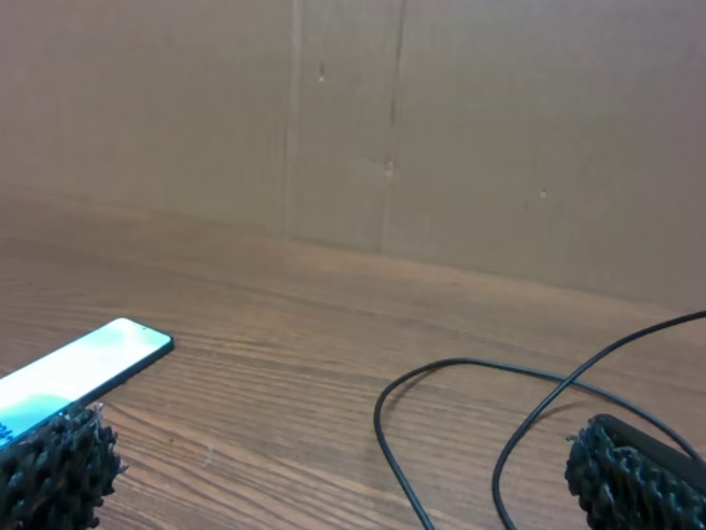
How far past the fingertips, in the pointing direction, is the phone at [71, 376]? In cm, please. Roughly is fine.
About 24cm along the axis.
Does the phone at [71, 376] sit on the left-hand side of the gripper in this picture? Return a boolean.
True
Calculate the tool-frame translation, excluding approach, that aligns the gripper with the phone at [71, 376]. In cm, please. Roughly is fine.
It's 23cm left and 17cm down.
